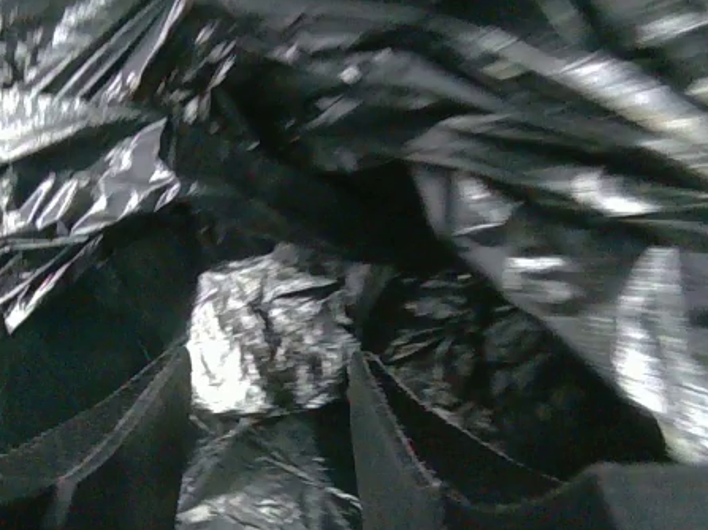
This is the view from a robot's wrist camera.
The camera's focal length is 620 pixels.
> Find the distance between the bag @ (262, 326) and the camera.
170 mm
> Work out how far the spot at (460, 481) is from the camera's viewpoint.
73 mm
> how far between the spot at (328, 478) and the bag @ (262, 326)
45 mm
> Give the depth of the spot at (328, 478) relative to the camera.
166 mm
